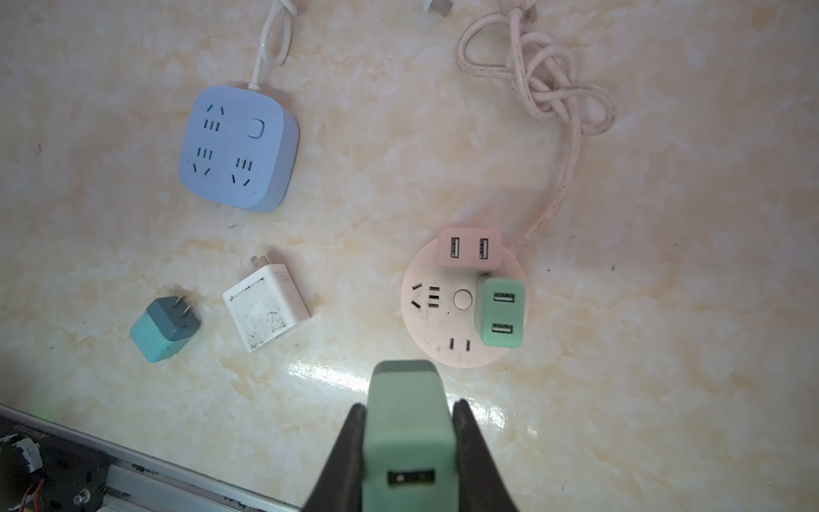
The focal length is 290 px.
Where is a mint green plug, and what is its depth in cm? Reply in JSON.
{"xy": [410, 443], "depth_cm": 7.4}
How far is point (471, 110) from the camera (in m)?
0.26
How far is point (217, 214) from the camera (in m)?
0.29
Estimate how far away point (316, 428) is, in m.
0.27
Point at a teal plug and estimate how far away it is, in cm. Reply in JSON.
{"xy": [501, 292], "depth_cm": 17.9}
